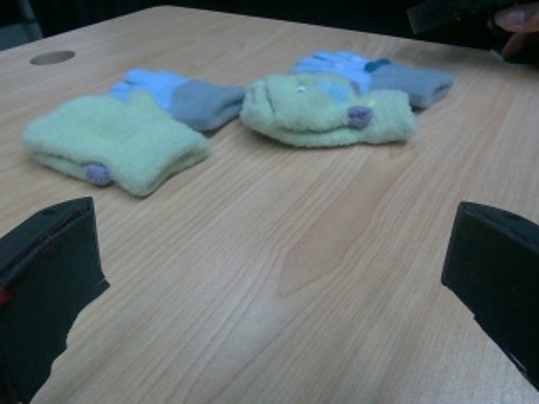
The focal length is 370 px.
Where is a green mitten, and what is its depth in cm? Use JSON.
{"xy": [110, 140], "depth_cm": 22.3}
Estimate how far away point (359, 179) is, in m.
0.215
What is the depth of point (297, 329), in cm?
14.2
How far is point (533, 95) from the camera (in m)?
0.291
